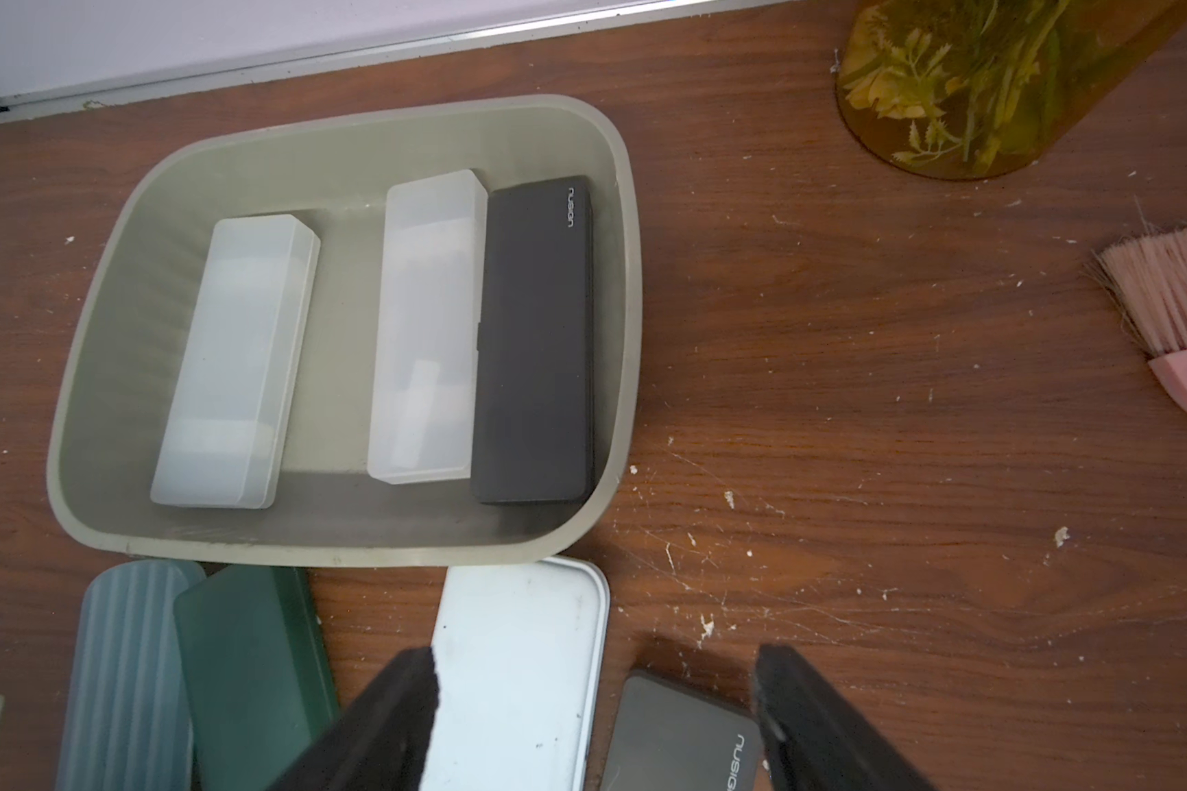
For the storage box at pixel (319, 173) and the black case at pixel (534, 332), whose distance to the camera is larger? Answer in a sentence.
Out of the storage box at pixel (319, 173) and the black case at pixel (534, 332), the one further from the camera is the storage box.

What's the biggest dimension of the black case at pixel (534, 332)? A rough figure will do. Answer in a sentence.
Tip to tip, the black case at pixel (534, 332) measures about 20 cm.

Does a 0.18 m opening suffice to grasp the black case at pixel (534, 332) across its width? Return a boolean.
true

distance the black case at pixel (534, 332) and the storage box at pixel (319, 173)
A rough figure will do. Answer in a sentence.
A string stretched from the black case at pixel (534, 332) to the storage box at pixel (319, 173) would measure 21 cm.

